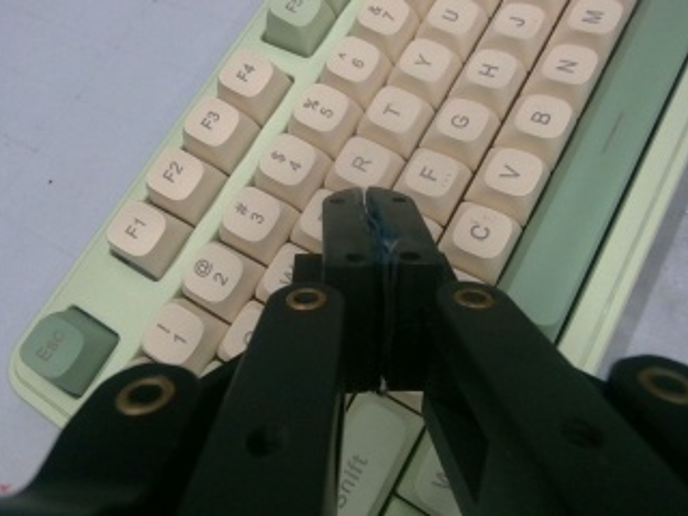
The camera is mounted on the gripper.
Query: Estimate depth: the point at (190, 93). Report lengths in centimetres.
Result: 19.5 centimetres
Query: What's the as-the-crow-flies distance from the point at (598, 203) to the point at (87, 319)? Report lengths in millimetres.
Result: 141 millimetres
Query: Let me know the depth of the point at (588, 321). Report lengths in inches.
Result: 4.5 inches
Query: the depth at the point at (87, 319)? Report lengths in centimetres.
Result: 13.0 centimetres
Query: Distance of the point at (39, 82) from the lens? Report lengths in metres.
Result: 0.214 metres
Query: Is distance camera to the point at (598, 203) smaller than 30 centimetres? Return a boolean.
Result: true
